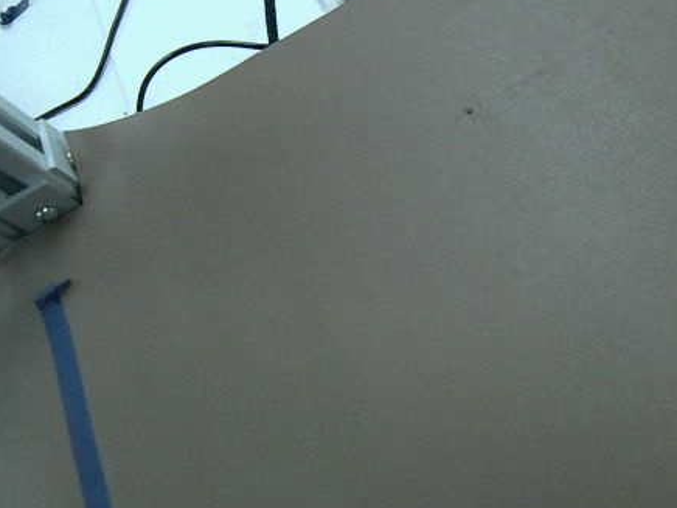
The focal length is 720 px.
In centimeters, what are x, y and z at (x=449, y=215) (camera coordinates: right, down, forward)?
(4.1, -1.4, 26.2)

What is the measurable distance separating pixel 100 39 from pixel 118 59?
0.027m

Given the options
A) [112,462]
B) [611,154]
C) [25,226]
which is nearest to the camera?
[611,154]

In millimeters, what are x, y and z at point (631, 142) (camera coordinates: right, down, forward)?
(103, -40, 248)

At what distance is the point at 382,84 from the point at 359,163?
0.118 feet

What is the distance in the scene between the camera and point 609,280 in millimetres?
233

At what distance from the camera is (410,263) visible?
260 millimetres

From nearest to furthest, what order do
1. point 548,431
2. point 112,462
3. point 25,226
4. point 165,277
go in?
point 548,431 < point 112,462 < point 165,277 < point 25,226

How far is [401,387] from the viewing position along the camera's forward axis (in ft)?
0.803

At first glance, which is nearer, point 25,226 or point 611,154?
point 611,154

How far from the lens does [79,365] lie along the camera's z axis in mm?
292

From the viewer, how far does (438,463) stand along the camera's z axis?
0.759 ft

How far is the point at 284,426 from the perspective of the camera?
254mm

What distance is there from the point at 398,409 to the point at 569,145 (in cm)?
11.3

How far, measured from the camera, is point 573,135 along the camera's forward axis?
0.839 feet

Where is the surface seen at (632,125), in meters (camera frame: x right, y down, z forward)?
(0.105, -0.046, 0.250)

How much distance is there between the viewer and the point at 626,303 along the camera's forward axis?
0.751ft

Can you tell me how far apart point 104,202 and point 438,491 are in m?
0.187

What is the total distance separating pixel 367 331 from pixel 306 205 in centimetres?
5.9

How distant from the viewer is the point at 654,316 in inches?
8.84

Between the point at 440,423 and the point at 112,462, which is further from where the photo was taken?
the point at 112,462

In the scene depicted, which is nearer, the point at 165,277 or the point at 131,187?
the point at 165,277
